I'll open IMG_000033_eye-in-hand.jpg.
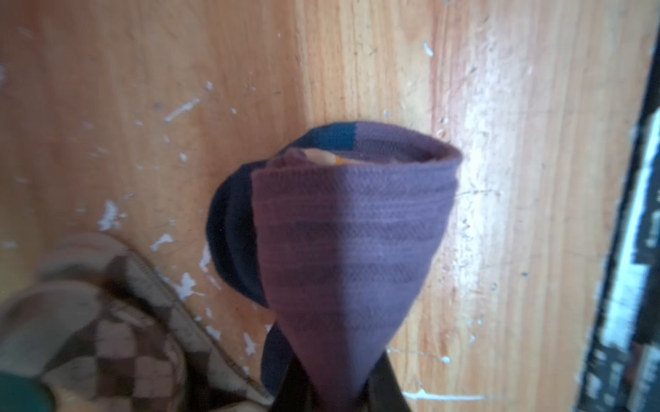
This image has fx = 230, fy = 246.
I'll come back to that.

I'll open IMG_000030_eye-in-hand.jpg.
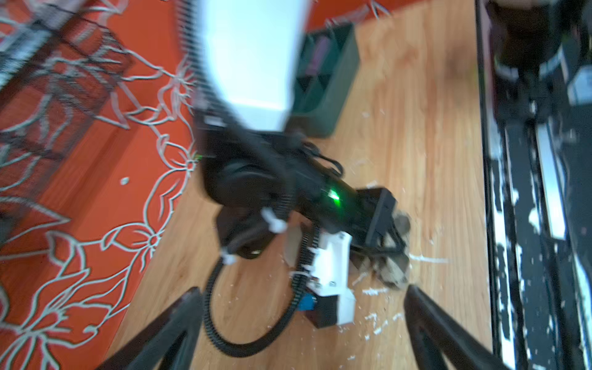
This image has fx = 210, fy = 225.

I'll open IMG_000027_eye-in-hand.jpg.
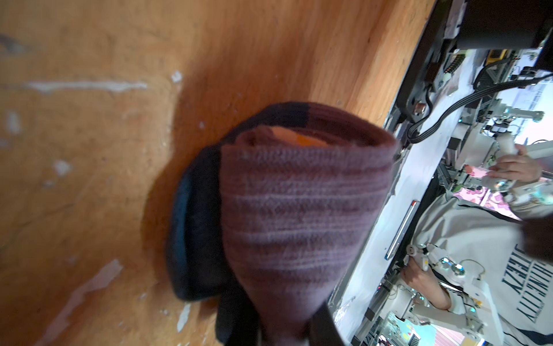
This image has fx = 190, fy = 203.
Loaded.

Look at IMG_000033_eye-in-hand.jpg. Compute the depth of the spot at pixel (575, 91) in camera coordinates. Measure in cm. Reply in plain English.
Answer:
Along the camera's viewing axis, the spot at pixel (575, 91) is 8.1 centimetres out.
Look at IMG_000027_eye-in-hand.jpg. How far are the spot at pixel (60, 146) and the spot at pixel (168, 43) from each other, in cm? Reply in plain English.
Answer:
The actual distance between the spot at pixel (60, 146) and the spot at pixel (168, 43) is close to 3.5 centimetres.
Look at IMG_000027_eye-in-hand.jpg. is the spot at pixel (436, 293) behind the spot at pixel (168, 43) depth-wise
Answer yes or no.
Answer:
Yes
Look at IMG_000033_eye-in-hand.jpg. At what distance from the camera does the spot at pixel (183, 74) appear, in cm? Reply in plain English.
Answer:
The spot at pixel (183, 74) has a depth from the camera of 10.3 centimetres.
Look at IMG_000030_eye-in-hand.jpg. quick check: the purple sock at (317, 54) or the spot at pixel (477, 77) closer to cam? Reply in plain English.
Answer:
Between the purple sock at (317, 54) and the spot at pixel (477, 77), the one closer to the camera is the spot at pixel (477, 77).
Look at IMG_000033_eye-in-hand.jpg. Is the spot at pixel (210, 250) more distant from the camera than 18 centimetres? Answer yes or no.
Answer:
No
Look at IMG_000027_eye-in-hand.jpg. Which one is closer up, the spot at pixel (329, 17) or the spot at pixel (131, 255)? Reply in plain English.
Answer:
When the spot at pixel (329, 17) and the spot at pixel (131, 255) are compared by distance to the camera, the closer is the spot at pixel (131, 255).
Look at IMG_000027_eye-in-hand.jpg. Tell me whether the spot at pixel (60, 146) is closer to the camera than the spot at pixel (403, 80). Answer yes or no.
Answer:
Yes
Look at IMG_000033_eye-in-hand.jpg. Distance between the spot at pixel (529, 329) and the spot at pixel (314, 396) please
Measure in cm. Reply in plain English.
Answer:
Measured in 3D, the distance from the spot at pixel (529, 329) to the spot at pixel (314, 396) is 10.0 centimetres.
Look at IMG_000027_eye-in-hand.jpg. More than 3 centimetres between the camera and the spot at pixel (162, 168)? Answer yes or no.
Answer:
Yes
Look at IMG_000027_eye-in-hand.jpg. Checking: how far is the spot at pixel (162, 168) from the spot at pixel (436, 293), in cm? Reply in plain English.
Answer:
The distance of the spot at pixel (162, 168) from the spot at pixel (436, 293) is about 103.2 centimetres.
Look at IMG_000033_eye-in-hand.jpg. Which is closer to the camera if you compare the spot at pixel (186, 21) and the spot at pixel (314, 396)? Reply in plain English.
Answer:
Depth-wise, of the spot at pixel (186, 21) and the spot at pixel (314, 396), the nearer is the spot at pixel (314, 396).
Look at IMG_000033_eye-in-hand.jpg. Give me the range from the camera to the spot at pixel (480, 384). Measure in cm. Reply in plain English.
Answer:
In camera coordinates, the spot at pixel (480, 384) has a depth of 11.2 centimetres.
